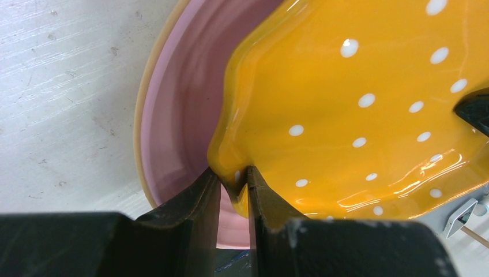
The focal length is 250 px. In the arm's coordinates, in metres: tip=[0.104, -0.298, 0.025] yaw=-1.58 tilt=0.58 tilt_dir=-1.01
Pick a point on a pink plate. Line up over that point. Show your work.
Pink plate: pixel (216, 22)
Going straight down, the gripper lands at: (234, 169)
Error right in the picture ≈ -0.005 m
Error up in the picture ≈ 0.080 m
Picture right, in the arm's axes = (cos(yaw), sin(yaw)) = (cos(-1.58), sin(-1.58)) = (-0.009, -1.000)
Picture up, in the arm's axes = (-sin(yaw), cos(yaw)) = (1.000, -0.009)
Move = error right × picture right + error up × picture up = -0.005 × (-0.009, -1.000) + 0.080 × (1.000, -0.009) = (0.080, 0.004) m
Goal = tip + move = (0.104, -0.298) + (0.080, 0.004) = (0.184, -0.294) m
Distance to move = √(0.080² + 0.004²) = 0.080 m
Lined up already (within 0.02 m)? 0.080 ≥ 0.02, so no
